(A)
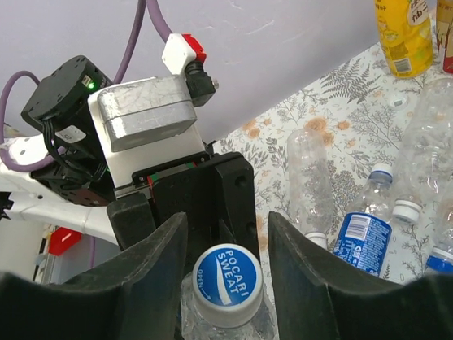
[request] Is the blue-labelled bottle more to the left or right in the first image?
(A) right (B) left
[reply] (A)
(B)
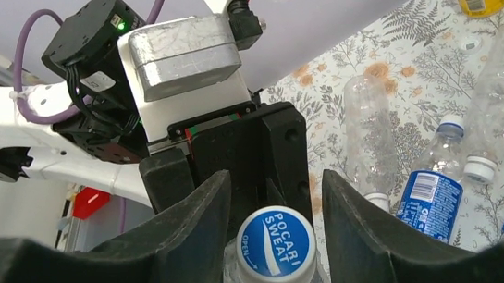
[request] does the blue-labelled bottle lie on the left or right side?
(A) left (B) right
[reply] (B)
